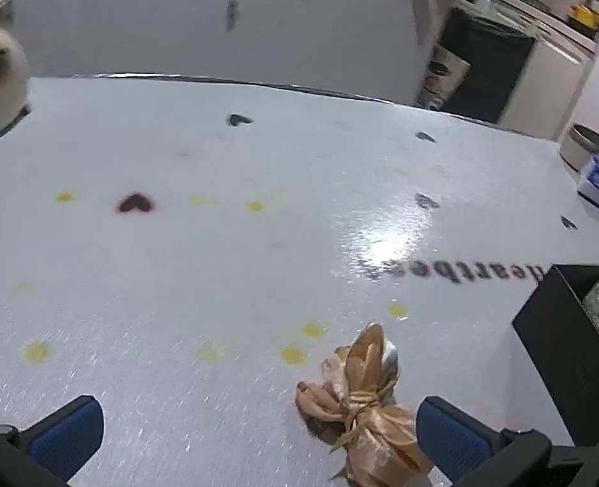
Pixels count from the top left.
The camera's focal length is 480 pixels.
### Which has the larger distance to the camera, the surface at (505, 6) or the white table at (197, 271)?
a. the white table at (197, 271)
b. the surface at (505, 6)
b

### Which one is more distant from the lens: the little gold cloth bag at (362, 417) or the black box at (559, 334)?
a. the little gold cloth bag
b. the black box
b

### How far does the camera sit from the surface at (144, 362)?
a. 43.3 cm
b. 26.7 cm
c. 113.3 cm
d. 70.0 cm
b

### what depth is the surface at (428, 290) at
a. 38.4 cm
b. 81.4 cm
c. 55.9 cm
a

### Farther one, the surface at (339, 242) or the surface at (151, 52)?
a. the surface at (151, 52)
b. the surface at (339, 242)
a

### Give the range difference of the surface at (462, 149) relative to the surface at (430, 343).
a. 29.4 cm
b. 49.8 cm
a

